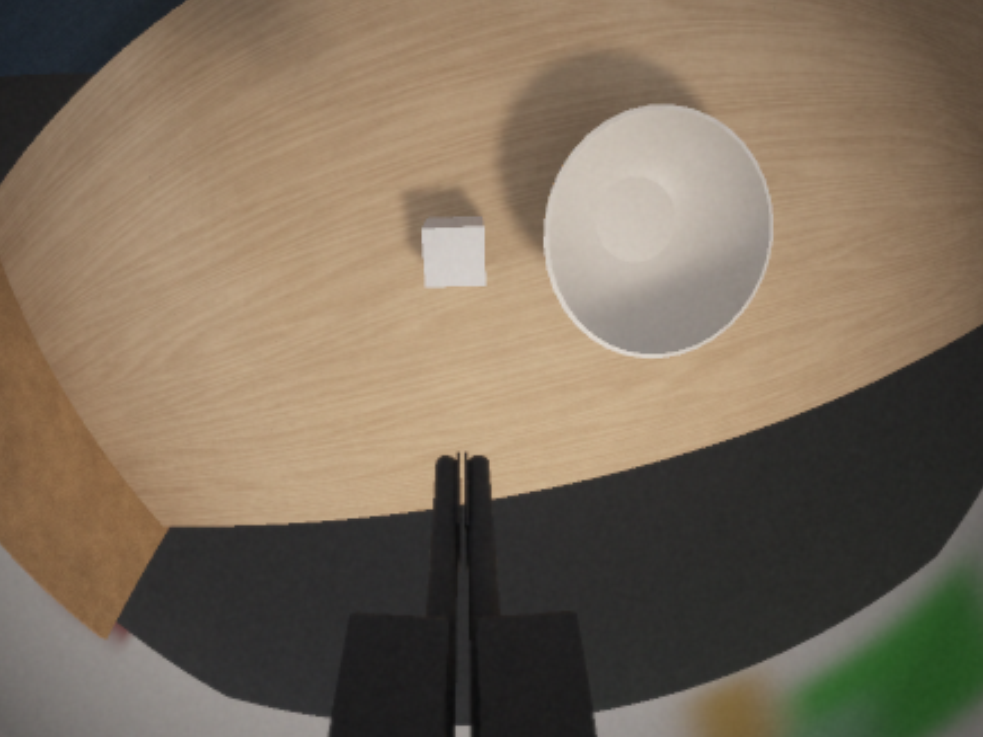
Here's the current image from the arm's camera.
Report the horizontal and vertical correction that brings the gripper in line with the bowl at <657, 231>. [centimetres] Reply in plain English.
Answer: 15 centimetres right and 3 centimetres up in the gripper frame.
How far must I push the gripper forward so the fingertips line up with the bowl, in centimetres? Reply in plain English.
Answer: Close to 21 centimetres.
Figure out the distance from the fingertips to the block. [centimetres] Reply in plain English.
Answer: That's about 18 centimetres.
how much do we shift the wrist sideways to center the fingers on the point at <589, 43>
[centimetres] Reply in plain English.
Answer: 9 centimetres right to line up with the point at <589, 43>.
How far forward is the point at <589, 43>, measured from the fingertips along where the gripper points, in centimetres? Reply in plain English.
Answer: 22 centimetres forward.
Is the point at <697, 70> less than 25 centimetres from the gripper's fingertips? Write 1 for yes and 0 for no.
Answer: 0
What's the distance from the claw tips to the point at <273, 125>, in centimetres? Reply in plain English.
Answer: roughly 28 centimetres
